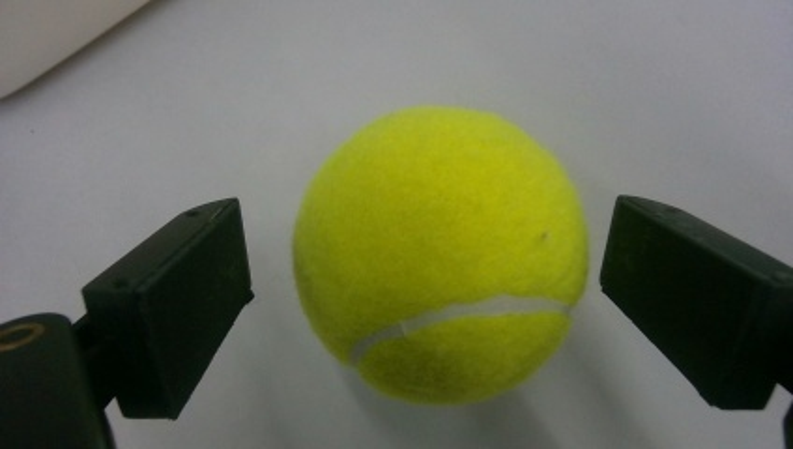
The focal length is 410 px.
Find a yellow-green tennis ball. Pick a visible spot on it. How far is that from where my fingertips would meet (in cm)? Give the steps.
Where the fingertips would meet: at (428, 247), depth: about 11.2 cm
Yellow-green tennis ball: at (438, 246), depth: about 6.8 cm
Ahead = object depth - fingertip depth = 6.8 - 11.2 = -4.4 cm
Right of the fingertips: about -0.2 cm
Down from the fingertips: about -0.3 cm
Distance = sqrt(ahead^2 + right^2 + down^2) = sqrt((-4.4)^2 + (-0.2)^2 + (-0.3)^2) = 4.4 cm
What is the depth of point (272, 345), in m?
0.130
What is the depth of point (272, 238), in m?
0.138
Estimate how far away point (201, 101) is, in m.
0.152
